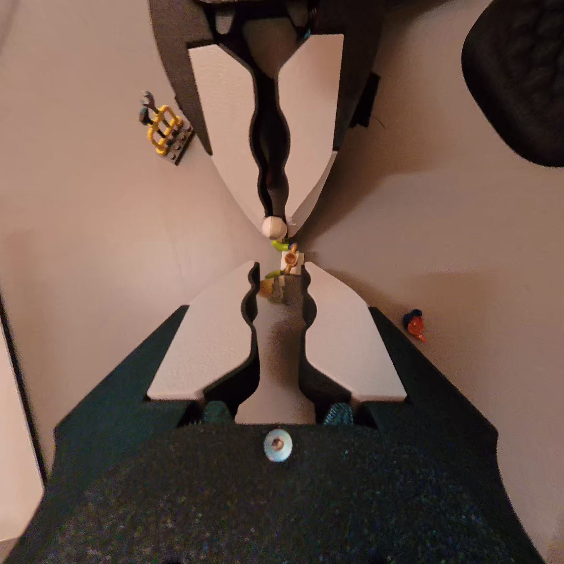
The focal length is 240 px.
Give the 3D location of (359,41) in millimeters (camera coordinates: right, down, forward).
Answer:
(30, -94, 93)

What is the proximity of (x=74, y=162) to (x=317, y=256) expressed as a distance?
0.203m

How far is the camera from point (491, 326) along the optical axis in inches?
6.46

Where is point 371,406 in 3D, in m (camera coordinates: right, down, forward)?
(0.023, 0.032, 0.061)

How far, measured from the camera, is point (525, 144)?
157 millimetres

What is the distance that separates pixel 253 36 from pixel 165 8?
3.7 cm

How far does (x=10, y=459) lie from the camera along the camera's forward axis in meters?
0.178

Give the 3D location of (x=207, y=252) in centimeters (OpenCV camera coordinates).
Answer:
(-5.6, -2.2, 17.8)

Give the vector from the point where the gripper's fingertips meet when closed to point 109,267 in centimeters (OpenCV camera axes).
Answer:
(-13.1, -0.2, 3.8)

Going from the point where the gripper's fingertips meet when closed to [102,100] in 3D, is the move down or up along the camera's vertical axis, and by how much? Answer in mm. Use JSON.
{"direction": "up", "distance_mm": 133}

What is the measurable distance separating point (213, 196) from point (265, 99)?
0.075 meters

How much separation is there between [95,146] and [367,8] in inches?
7.93

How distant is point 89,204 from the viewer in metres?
0.184

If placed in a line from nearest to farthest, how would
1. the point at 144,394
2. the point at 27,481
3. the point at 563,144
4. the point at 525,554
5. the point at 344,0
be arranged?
the point at 525,554 → the point at 144,394 → the point at 344,0 → the point at 563,144 → the point at 27,481

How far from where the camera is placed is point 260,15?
0.325ft

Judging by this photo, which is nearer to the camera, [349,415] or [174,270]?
[349,415]

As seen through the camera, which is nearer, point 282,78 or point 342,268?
point 282,78

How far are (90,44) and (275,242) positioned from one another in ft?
0.728

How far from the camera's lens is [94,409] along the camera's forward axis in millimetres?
58

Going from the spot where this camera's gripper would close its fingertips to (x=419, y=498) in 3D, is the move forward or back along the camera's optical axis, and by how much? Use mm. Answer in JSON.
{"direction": "back", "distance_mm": 101}

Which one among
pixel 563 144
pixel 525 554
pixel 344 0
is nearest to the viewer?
pixel 525 554

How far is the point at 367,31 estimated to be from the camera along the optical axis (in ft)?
0.298

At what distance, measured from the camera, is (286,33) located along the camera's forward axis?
0.106 m

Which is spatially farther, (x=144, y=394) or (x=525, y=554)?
(x=144, y=394)

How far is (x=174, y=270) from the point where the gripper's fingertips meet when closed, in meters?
0.088

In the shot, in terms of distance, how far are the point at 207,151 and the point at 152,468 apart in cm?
12.9

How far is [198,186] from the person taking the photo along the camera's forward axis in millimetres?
179
